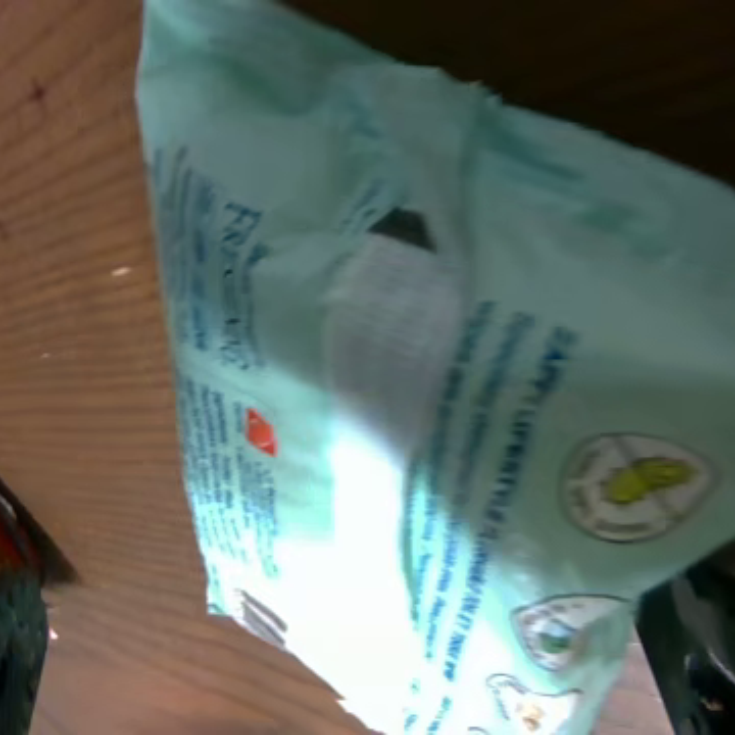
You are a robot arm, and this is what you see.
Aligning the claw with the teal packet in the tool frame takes 2 cm right and 5 cm up.
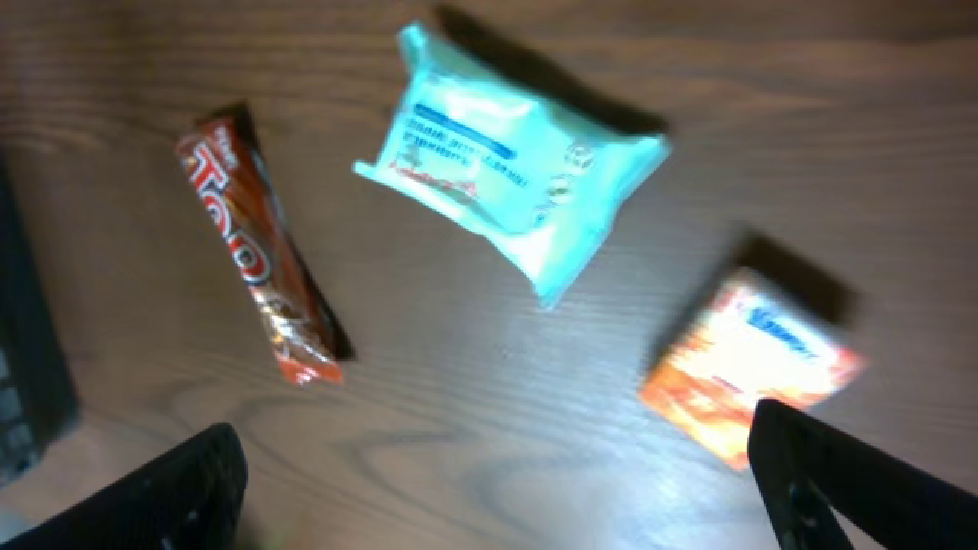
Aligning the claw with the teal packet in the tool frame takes 0 cm right and 3 cm up.
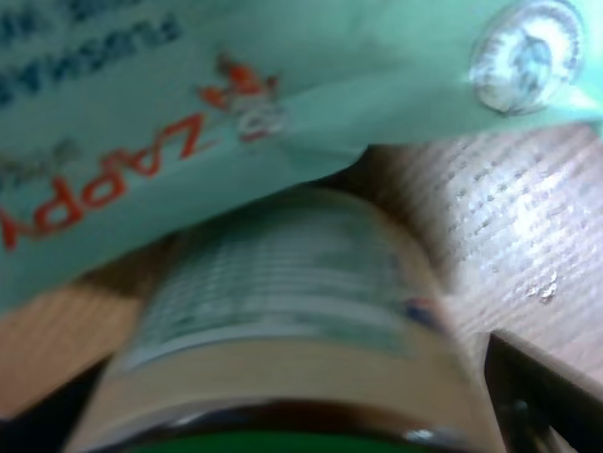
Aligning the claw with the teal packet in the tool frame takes 3 cm left and 6 cm up.
